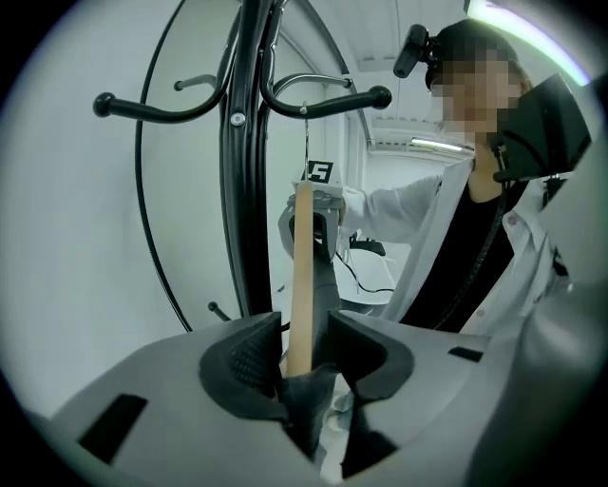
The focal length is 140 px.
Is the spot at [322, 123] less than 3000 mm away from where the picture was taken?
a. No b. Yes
b
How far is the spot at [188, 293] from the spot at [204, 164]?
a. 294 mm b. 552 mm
b
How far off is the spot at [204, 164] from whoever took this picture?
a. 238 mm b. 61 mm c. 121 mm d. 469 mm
d
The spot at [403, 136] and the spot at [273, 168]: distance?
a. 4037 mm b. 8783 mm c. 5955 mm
a
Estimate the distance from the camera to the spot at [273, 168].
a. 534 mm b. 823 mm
b
